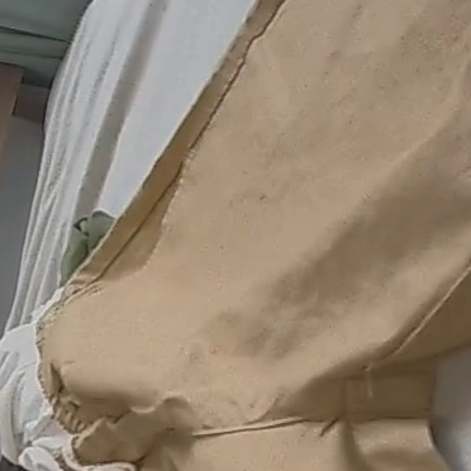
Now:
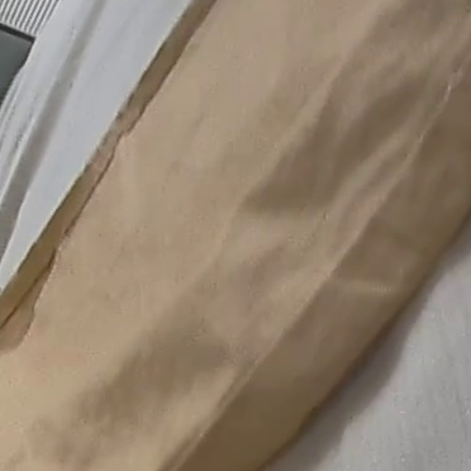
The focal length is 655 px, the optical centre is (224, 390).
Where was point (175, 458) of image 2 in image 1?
[418, 319]
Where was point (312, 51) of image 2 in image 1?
out of view
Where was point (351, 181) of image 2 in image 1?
out of view
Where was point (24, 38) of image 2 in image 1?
out of view
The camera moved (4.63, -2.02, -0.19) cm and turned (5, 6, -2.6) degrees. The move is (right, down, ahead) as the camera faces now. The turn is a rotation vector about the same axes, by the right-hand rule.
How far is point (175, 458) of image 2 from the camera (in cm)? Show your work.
Same point in image 1: (418, 319)
Lens distortion: too large to triangulate
Depth by eye ~ 17.1 cm
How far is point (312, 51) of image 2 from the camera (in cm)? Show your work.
Same point in image 1: out of view, so can't triangulate
Depth by eye ~ 18.5 cm
